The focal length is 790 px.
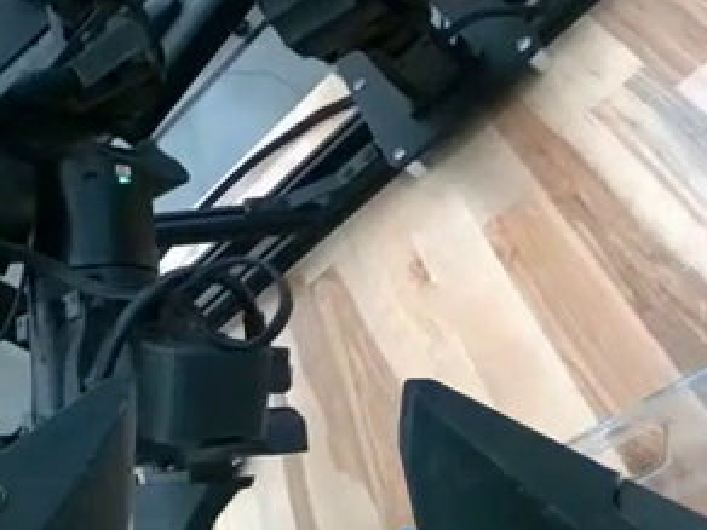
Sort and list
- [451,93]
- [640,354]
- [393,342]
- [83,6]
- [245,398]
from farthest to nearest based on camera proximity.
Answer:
[451,93] → [393,342] → [640,354] → [83,6] → [245,398]

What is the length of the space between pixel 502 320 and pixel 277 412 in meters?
0.187

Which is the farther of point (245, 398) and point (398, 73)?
point (398, 73)

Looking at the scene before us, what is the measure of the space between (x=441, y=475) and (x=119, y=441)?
0.123 feet

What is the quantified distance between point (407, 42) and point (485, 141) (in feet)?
0.284

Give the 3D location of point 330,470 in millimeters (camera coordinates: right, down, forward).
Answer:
(-16, 132, 508)

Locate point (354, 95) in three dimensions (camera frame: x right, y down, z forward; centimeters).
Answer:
(-0.2, -13.6, 64.3)

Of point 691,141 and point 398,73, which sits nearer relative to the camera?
point 691,141

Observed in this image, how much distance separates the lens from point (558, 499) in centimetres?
7.4

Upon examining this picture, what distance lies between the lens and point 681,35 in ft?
1.651

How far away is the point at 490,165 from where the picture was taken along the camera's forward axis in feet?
1.818

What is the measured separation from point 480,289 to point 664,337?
0.115 m

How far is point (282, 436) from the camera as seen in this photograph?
34.0cm

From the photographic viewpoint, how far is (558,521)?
7.2 centimetres

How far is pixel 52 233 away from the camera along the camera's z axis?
0.991 ft

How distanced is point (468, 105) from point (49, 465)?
1.708 feet

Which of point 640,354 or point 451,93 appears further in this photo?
point 451,93

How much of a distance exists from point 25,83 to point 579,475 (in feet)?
0.898

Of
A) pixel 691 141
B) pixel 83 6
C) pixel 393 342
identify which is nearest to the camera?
pixel 83 6

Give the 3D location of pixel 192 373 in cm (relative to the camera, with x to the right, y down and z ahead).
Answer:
(-5.6, 3.8, 26.6)

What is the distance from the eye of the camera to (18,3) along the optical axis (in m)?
0.313

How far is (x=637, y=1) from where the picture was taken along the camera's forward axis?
539mm

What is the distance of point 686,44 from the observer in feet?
1.630
